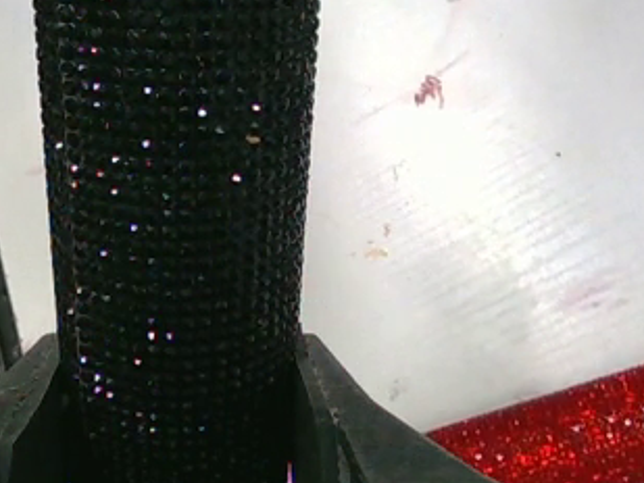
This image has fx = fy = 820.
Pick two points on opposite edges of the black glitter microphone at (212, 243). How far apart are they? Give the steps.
True size ≈ 3.4 cm
Endpoints: (53, 243), (301, 243)
Apparent size = 301 - 53 = 248 px
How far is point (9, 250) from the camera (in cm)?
43.7
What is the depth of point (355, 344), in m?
0.346
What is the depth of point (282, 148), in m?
0.107
